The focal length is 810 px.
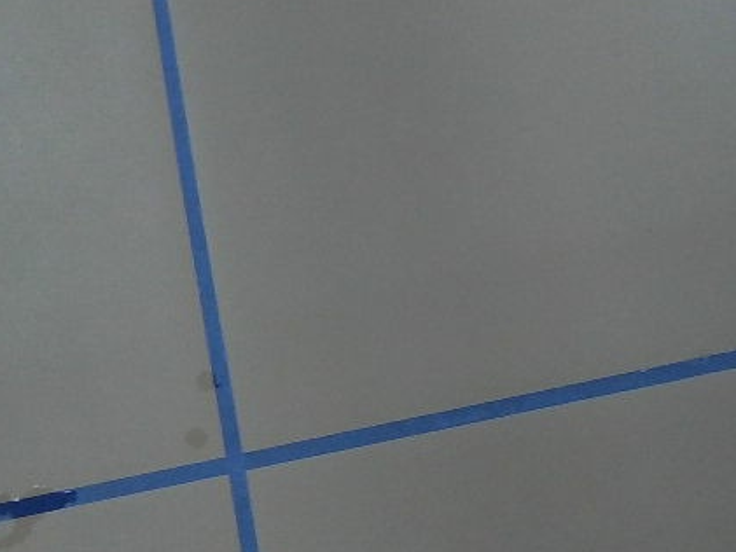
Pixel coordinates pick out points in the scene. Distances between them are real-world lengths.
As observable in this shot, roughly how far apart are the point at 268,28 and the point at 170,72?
6.6cm

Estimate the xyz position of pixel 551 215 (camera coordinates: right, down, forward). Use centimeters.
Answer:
(10.5, -3.5, 46.2)

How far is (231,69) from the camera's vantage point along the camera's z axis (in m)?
0.514

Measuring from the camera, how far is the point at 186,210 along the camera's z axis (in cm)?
49.8

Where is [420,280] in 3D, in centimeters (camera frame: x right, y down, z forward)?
(3.0, 0.3, 46.6)

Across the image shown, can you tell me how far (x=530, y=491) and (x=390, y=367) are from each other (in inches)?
4.06

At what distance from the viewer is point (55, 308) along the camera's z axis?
496 mm

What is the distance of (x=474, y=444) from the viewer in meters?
0.440

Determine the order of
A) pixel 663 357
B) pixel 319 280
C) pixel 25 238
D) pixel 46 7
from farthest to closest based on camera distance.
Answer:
pixel 46 7
pixel 25 238
pixel 319 280
pixel 663 357

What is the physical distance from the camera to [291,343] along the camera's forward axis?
46.9 cm

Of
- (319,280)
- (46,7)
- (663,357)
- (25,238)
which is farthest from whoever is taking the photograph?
(46,7)

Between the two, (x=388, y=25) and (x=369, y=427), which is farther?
(x=388, y=25)

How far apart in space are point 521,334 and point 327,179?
0.147 metres

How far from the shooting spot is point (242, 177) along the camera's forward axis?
1.630ft

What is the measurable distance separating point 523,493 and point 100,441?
0.794 ft

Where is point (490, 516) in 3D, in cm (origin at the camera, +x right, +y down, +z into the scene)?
(6.6, 13.0, 43.0)

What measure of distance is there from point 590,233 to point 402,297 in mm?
113

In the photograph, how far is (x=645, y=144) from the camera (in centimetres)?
46.3

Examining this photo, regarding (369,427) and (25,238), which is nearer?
(369,427)

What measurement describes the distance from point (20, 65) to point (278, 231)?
8.01 inches

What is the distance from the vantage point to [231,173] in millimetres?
499

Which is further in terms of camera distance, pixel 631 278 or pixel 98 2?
pixel 98 2

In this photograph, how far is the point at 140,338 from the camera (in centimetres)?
48.4
